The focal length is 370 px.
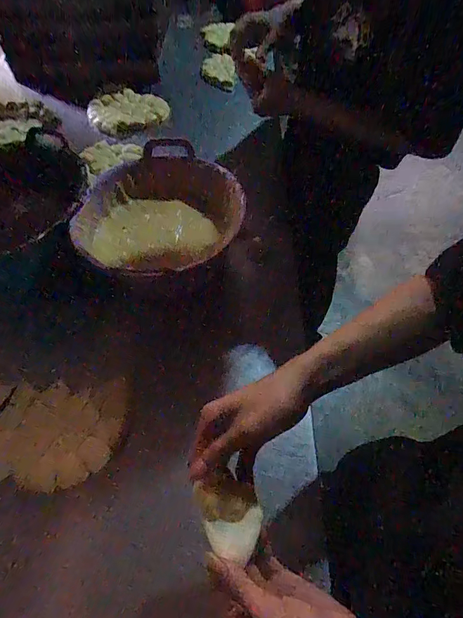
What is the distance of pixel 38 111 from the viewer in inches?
36.05

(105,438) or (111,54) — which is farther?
(111,54)

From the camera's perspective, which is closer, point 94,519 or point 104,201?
point 94,519

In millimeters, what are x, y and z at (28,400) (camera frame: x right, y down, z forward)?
(-286, 129, 524)

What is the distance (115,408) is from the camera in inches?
21.27

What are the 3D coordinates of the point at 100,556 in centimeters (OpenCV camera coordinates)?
(-16.7, 31.7, 47.4)

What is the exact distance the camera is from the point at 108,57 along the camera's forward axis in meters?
0.86

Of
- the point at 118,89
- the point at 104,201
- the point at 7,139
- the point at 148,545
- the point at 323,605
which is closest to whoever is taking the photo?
the point at 323,605

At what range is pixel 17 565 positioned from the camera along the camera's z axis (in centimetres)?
45.4

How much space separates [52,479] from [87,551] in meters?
0.10

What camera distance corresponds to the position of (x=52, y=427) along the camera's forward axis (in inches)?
20.41

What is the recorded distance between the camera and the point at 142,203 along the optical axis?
682mm

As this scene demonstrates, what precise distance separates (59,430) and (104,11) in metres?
0.80

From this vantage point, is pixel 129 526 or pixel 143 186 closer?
pixel 129 526

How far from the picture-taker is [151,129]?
35.54 inches

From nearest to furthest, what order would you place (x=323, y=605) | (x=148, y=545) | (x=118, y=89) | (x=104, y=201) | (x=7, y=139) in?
(x=323, y=605) → (x=148, y=545) → (x=104, y=201) → (x=7, y=139) → (x=118, y=89)

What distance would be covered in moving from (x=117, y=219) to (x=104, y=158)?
0.24 m

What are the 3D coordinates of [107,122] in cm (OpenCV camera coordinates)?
(-29.6, -44.6, 88.6)

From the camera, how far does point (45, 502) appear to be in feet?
1.60

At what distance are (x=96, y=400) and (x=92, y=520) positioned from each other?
0.15 meters

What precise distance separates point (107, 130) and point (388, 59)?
0.82 meters

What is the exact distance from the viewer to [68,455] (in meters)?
0.51

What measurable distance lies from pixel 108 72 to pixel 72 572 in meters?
1.00
